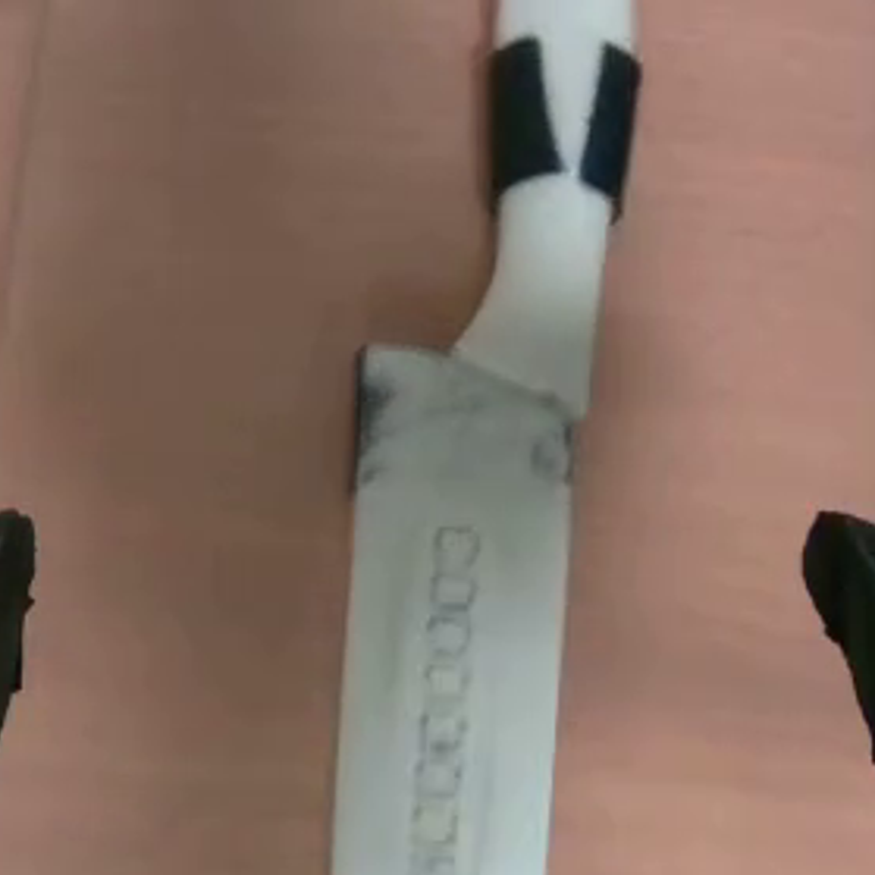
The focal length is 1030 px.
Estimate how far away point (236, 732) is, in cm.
22.3
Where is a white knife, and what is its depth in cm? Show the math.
Location: (468, 409)
Opposite edges: (354, 536), (566, 561)
Apparent size = √((566 − 354)² + (561 − 536)²) = 213 px
True size ≈ 4.5 cm
Distance from the camera = focal length × true size ÷ apparent size = 1030 × 4.5 ÷ 213 = 21.8 cm
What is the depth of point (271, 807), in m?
0.221
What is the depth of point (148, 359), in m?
0.234
